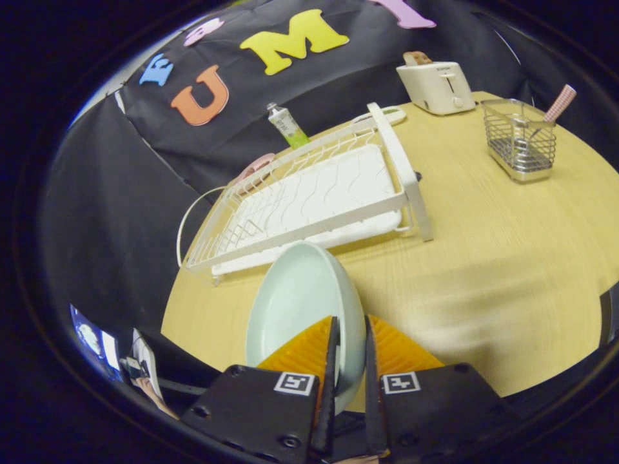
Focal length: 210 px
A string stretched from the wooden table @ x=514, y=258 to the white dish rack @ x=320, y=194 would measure thirty-two centimetres.
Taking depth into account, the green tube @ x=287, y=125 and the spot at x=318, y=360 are sixty centimetres apart.
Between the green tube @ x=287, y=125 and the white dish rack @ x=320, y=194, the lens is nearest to the white dish rack.
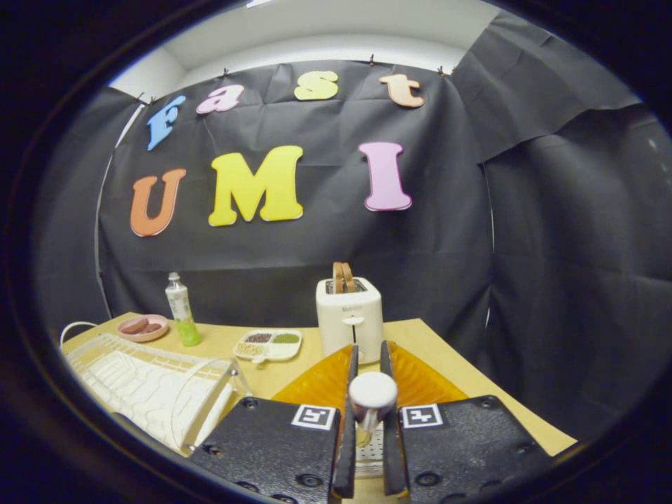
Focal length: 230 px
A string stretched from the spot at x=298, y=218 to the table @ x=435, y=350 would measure sixty-one centimetres.
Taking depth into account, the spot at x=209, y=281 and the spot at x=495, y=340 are one hundred eleven centimetres apart.
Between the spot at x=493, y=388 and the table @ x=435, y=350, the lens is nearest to the spot at x=493, y=388.
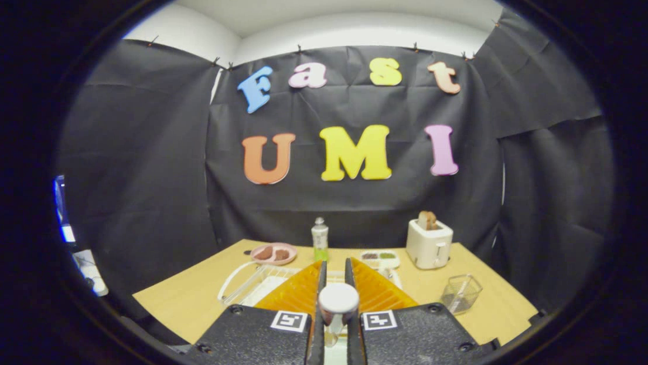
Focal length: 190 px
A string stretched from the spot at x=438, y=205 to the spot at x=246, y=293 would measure ninety-nine centimetres.
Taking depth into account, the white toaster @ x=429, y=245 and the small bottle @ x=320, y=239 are forty-one centimetres apart.
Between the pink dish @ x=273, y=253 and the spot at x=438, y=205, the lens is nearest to the pink dish @ x=273, y=253.
